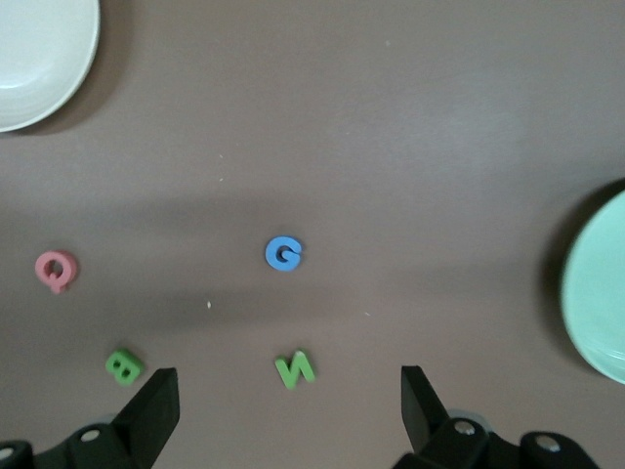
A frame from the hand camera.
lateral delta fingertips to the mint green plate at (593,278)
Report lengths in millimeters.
Right by 270 millimeters.
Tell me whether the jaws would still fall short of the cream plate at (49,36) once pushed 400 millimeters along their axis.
No.
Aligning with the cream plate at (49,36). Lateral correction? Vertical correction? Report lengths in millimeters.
Left by 210 millimeters and up by 208 millimeters.
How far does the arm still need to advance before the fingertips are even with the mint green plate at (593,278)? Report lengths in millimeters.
181 millimeters.
